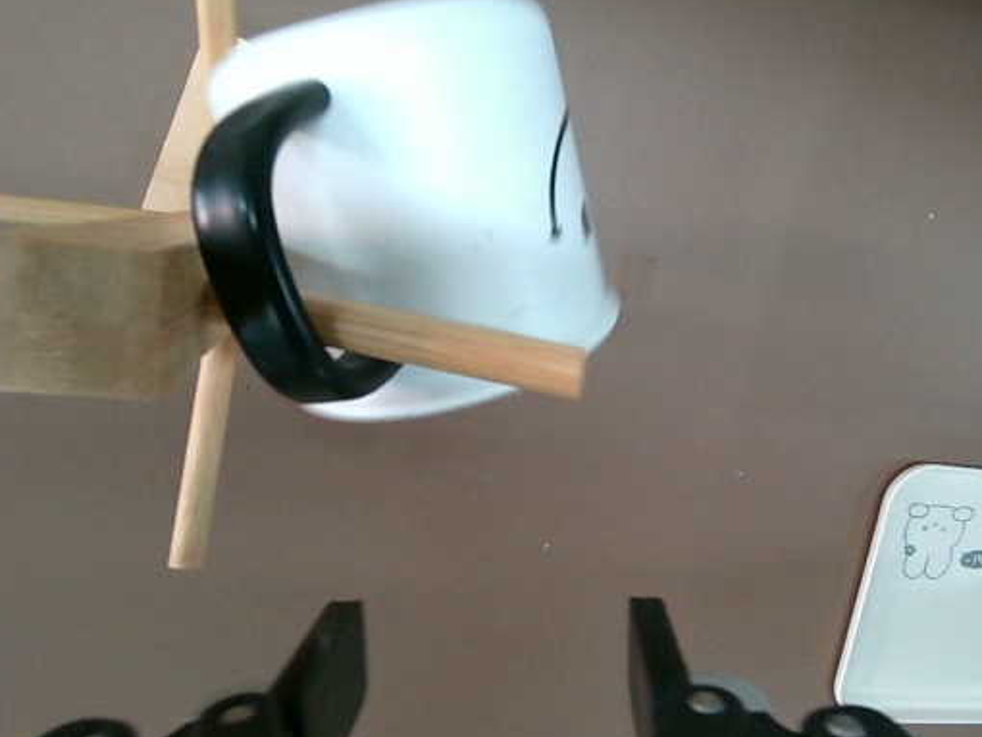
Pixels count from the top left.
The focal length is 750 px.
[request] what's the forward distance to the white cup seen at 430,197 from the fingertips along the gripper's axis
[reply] around 10mm
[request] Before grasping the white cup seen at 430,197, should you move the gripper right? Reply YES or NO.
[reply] NO
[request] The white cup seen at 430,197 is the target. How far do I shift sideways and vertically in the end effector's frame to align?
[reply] left: 15mm and up: 97mm
